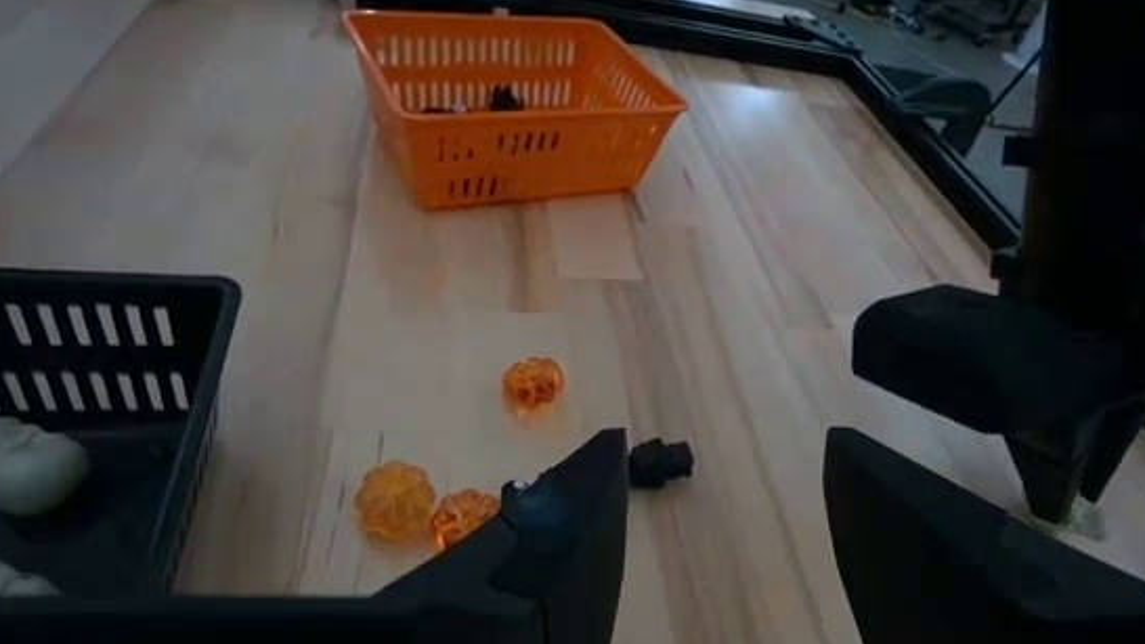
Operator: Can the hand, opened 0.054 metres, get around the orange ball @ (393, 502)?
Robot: Yes
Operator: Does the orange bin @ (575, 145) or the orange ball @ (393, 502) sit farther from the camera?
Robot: The orange bin
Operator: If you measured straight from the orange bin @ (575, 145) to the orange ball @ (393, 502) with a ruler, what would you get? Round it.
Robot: 21 centimetres
